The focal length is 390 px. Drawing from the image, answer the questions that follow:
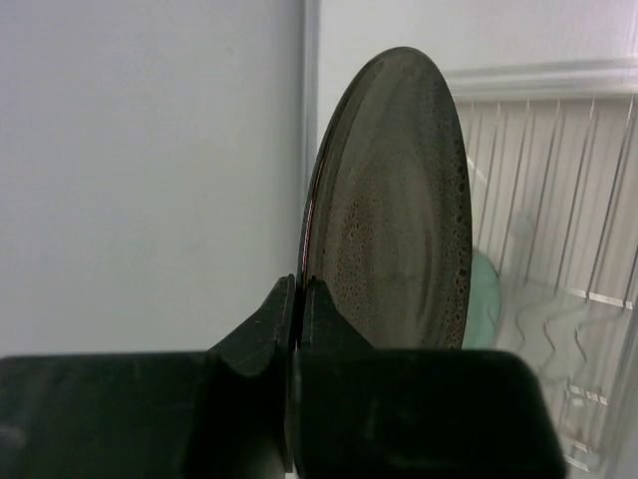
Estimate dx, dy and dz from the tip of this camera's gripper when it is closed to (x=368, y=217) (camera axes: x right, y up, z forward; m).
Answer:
(0.029, 0.030, 0.038)

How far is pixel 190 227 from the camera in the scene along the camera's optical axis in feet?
2.073

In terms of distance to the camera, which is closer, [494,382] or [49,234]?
[494,382]

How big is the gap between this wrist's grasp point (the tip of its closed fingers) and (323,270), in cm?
1.4

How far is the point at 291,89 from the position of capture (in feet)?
2.351

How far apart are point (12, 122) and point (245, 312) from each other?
0.453 metres

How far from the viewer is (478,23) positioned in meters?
0.479

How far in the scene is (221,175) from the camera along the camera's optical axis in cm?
65.4

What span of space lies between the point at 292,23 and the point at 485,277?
545 mm

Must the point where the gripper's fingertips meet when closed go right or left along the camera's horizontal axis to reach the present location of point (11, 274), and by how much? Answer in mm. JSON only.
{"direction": "left", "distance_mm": 374}

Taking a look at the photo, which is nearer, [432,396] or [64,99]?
[432,396]

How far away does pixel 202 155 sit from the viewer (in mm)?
623

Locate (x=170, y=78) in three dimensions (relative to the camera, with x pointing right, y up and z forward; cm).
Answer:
(-22.2, 23.6, 56.7)

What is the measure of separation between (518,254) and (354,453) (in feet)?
1.640

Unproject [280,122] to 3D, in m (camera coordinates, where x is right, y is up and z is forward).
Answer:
(-0.077, 0.215, 0.713)

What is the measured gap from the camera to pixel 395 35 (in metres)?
0.560

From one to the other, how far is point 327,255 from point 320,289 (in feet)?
0.118

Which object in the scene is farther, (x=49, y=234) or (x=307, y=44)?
(x=307, y=44)

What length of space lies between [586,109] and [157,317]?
2.090 ft

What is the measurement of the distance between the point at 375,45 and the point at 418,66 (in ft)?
1.457

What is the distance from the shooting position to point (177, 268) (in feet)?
2.065

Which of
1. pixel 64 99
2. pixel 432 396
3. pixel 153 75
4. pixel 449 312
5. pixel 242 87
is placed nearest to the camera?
pixel 432 396

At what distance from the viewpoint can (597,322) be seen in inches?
16.49

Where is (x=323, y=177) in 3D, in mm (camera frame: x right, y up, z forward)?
(0, 24, 150)

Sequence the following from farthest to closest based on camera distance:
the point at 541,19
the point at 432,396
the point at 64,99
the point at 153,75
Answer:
the point at 153,75
the point at 64,99
the point at 541,19
the point at 432,396

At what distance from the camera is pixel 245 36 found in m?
0.636

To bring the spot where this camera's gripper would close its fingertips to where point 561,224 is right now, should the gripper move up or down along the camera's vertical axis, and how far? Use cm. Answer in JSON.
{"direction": "up", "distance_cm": 3.6}
